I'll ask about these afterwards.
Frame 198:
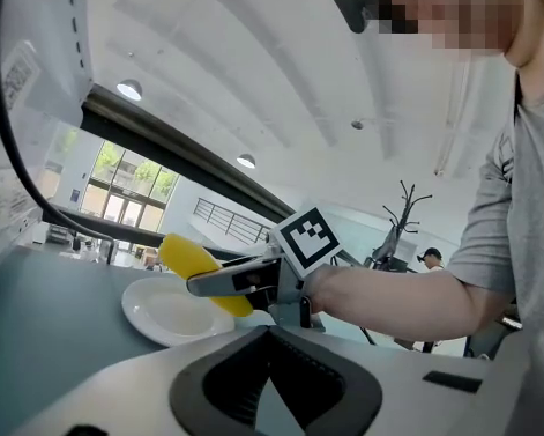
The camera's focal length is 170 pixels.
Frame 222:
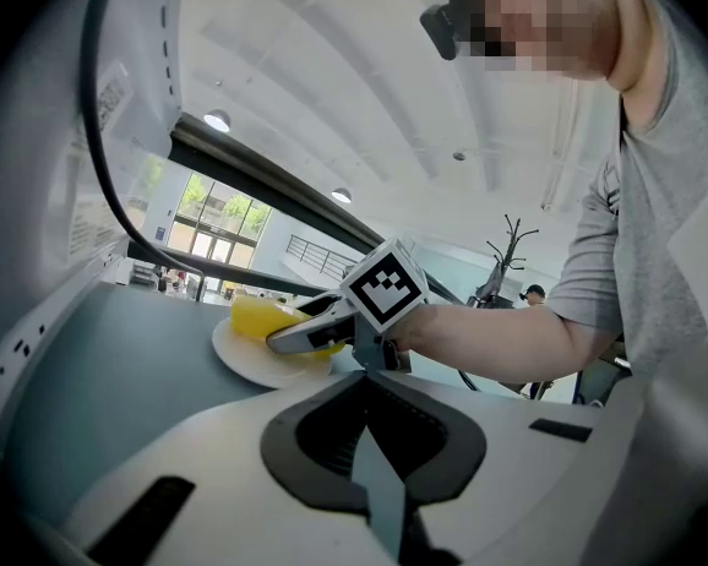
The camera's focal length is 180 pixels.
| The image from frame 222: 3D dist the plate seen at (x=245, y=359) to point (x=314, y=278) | 5.96 m |
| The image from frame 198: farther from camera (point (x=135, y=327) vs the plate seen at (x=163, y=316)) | The plate seen at (x=163, y=316) |
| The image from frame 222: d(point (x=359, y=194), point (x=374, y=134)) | 2.27 m |
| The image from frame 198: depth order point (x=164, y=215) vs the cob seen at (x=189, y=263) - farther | Point (x=164, y=215) |
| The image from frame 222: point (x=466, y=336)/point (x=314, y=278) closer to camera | Point (x=466, y=336) |
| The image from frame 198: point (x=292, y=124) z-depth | 4.31 m |
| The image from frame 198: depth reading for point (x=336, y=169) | 4.42 m |
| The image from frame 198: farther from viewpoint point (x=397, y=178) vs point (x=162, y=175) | Point (x=162, y=175) |
